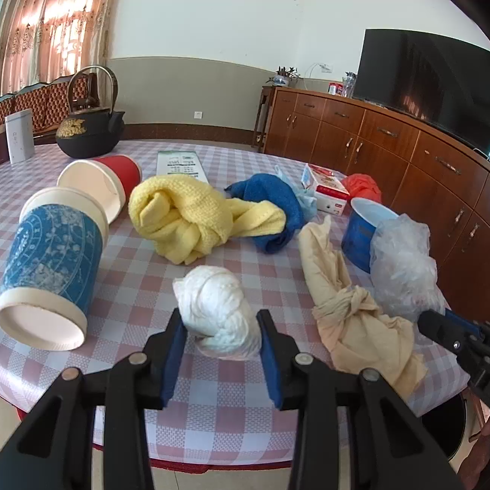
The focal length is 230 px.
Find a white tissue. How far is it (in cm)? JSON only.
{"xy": [214, 308], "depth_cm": 9.3}
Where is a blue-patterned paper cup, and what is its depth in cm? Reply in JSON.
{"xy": [49, 278], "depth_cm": 8.6}
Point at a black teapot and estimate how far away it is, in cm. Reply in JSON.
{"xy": [89, 133], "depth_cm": 32.2}
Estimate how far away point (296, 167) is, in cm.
44.7
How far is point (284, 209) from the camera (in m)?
0.199
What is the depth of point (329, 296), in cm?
13.3
